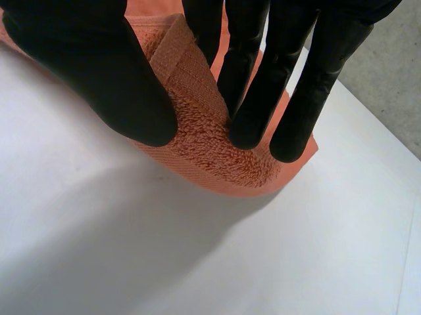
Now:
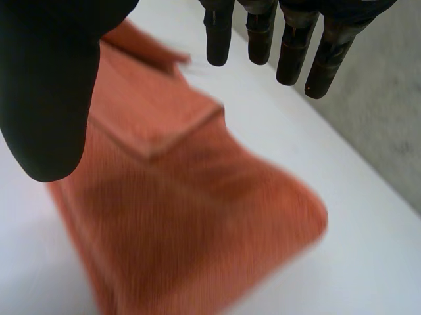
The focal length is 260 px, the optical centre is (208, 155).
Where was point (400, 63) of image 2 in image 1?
out of view
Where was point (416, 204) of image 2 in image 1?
[349, 77]
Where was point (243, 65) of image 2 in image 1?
out of view
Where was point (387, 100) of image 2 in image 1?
out of view
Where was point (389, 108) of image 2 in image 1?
out of view
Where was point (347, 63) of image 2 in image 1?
out of view
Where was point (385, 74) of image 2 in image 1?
out of view
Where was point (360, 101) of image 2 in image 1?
out of view
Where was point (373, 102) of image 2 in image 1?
out of view
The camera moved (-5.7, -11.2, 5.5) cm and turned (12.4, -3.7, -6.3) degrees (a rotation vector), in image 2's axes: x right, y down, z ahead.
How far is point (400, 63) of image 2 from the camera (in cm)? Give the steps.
In image 1: out of view, so can't triangulate
Depth by eye ≈ 51.7 cm
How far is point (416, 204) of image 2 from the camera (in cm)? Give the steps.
In image 1: (349, 77)
Lens distortion: small
Without the rotation = (349, 77) rotated by (-12.4, 3.7, 6.3) degrees = (371, 150)
Parallax in y = 150 - 204 = -54 px
Pixels from centre = 150 - 155 = -5 px
Depth = (focal length * move down - pixels from centre * move ahead) / parallax = (260 * (-11.2) - (-5) * 5.5) / (-54) = (-2912 - (-27.5)) / (-54) = -2884.5 / (-54) = 53.4 cm
